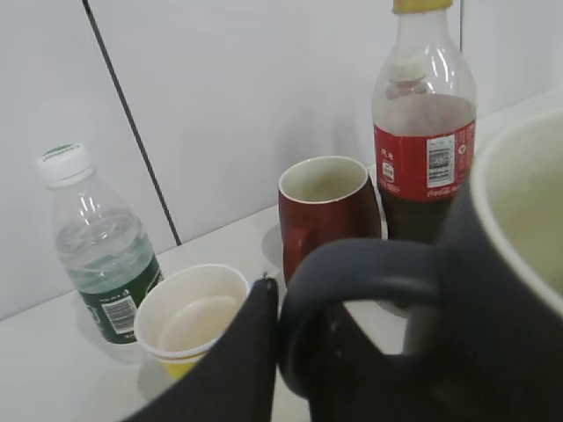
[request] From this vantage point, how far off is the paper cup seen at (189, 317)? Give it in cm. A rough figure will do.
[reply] 29 centimetres.
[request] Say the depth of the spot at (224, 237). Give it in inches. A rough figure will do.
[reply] 18 inches.
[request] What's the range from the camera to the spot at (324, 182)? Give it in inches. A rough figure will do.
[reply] 16 inches.
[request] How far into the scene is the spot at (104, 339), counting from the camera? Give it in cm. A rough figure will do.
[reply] 37 centimetres.
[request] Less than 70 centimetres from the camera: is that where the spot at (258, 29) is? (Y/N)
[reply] Y.
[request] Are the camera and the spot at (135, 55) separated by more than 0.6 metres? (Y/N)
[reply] N.
